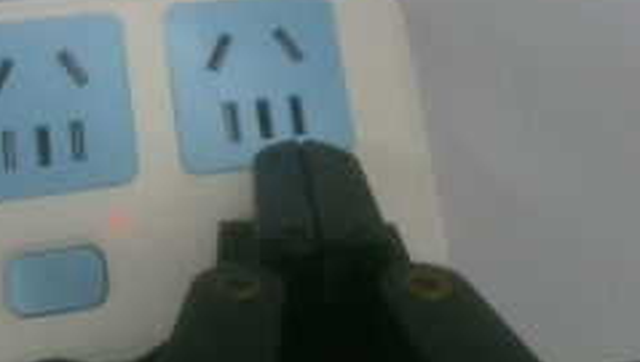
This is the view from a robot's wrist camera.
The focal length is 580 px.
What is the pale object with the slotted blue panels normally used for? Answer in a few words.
Plugging in electrical devices

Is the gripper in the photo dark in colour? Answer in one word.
Yes

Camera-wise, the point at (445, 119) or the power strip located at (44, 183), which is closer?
The power strip located at (44, 183)

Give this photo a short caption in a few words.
Black gripper over a power strip

